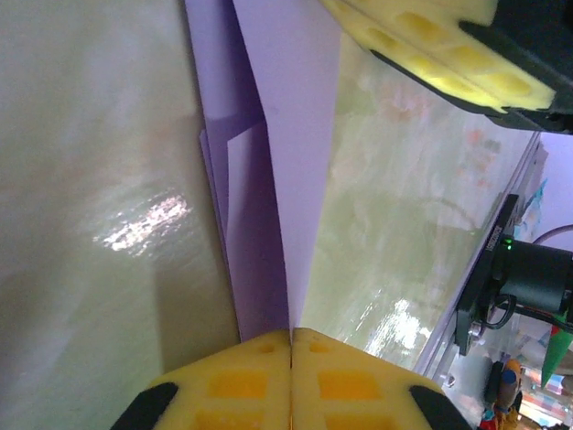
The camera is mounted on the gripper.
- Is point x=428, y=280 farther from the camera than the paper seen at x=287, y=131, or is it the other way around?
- Point x=428, y=280, it's more distant.
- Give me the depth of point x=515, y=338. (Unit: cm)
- Close to 68.4cm.
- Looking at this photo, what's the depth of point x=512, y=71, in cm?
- It's roughly 6.7cm from the lens.
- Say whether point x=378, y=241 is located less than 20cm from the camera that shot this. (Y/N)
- Y
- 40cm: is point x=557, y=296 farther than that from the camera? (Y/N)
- N
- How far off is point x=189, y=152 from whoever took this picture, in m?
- Maybe 0.065m.
